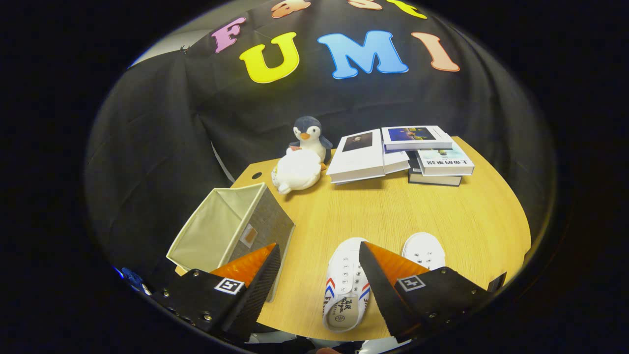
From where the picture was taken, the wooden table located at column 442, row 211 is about 30.2 centimetres away.
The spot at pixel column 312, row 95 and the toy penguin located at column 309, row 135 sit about 29.9 centimetres from each other.
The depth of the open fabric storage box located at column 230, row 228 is 40.6 centimetres.
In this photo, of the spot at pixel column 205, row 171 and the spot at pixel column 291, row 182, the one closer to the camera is the spot at pixel column 291, row 182.
